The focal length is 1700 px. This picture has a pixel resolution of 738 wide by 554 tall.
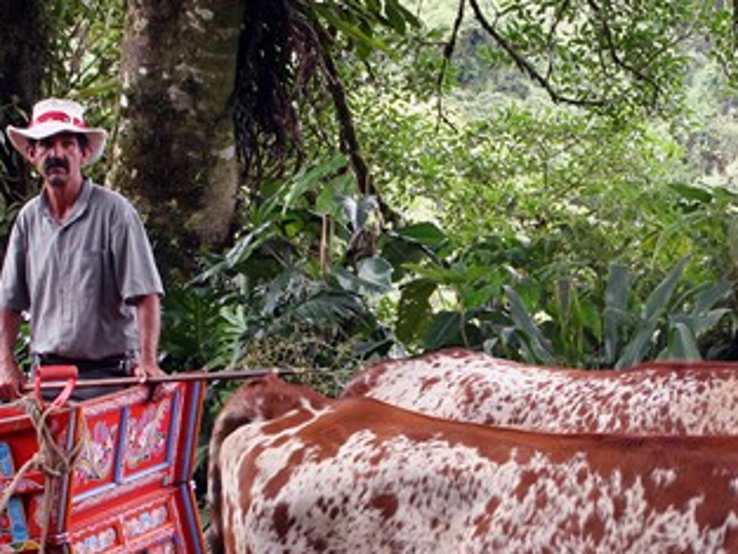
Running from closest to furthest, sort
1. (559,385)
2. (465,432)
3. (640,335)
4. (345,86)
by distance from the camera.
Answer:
(465,432) < (559,385) < (640,335) < (345,86)

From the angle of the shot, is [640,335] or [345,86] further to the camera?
[345,86]

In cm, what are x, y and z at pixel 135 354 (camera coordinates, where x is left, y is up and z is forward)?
(84, -28, 612)

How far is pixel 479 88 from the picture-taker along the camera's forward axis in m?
21.4

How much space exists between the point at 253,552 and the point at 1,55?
21.8 feet

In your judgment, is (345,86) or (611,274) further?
(345,86)

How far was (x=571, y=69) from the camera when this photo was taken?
39.8 feet

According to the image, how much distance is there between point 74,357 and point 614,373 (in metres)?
1.91

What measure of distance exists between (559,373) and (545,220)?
4.17 metres

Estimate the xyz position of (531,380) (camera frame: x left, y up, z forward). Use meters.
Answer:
(-0.57, -0.36, 5.91)

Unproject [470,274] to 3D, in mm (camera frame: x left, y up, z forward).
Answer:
(-487, 10, 8158)

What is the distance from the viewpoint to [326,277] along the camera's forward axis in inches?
326

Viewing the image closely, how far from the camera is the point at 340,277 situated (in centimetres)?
829

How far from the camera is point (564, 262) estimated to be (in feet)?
27.2

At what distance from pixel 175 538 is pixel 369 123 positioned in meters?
7.83

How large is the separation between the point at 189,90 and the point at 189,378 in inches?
177

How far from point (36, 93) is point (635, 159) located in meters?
4.26

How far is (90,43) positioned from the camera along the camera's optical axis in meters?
12.1

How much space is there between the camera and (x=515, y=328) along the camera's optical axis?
781 cm

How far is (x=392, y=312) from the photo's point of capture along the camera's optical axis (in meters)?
8.62

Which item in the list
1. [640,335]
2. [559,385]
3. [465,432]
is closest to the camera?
[465,432]

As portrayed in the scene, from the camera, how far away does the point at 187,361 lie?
8281 mm
